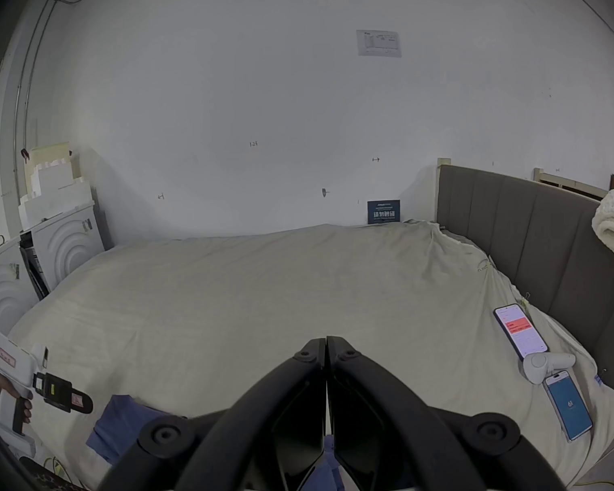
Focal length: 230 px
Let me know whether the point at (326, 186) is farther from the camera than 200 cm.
No.
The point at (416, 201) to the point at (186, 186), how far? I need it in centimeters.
Around 128.3 cm.
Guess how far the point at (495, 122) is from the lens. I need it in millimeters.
I'd say 891 mm.
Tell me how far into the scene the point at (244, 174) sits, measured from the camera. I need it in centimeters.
Roughly 113.8 cm from the viewpoint.
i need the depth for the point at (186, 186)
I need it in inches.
About 46.4 in from the camera.
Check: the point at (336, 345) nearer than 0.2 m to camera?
Yes.
